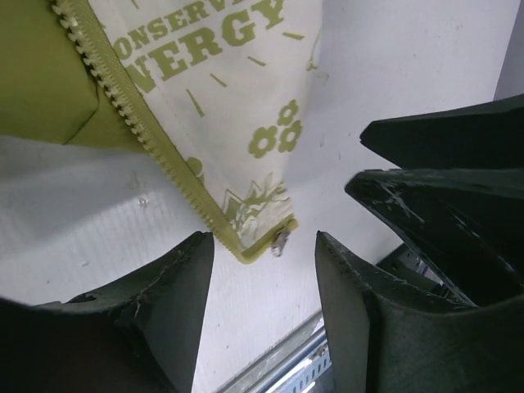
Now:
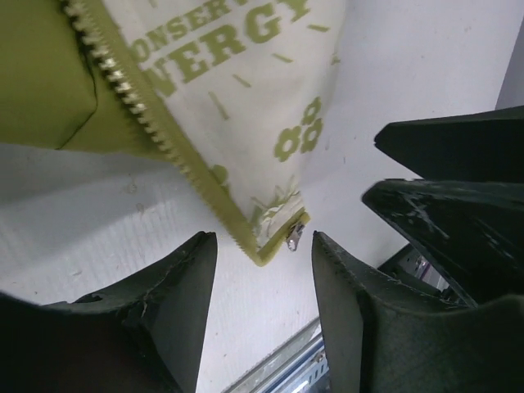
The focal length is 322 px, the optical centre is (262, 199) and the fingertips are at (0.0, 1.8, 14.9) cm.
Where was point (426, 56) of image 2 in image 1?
[417, 55]
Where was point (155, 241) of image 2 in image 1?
[158, 235]
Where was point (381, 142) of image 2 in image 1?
[367, 139]
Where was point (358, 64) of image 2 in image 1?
[348, 64]
